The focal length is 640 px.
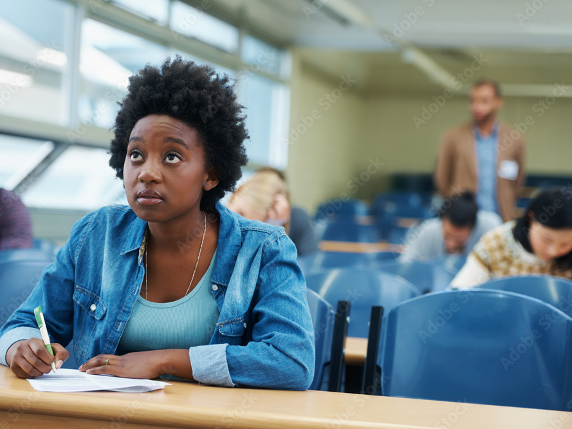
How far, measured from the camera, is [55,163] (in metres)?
5.25

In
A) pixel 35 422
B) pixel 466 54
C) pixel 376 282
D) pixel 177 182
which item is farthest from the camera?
pixel 466 54

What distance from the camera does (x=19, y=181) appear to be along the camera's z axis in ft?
16.2

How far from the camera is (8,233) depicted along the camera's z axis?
9.58ft

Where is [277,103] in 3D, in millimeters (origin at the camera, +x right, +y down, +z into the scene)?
(-125, -1658, 9609)

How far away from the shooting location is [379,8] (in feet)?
29.3

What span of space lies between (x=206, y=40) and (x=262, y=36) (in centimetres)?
160

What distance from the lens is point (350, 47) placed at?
9.48m

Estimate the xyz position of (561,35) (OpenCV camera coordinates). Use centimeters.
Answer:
(364, -237, 860)

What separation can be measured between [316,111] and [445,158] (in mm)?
6163

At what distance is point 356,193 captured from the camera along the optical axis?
13.4 m

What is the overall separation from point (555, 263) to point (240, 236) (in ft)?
5.89

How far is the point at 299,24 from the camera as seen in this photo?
943 cm

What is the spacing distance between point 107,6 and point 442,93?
9318mm

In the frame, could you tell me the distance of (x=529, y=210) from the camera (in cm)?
282

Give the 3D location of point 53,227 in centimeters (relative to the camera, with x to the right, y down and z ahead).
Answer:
(-186, 10, 514)

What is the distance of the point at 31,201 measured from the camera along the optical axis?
5094mm

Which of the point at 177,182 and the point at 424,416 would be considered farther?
the point at 177,182

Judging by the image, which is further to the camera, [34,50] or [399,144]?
[399,144]

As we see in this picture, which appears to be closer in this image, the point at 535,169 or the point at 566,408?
the point at 566,408

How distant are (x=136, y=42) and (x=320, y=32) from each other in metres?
3.91

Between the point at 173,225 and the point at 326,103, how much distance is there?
407 inches

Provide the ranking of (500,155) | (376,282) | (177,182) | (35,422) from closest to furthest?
(35,422) < (177,182) < (376,282) < (500,155)
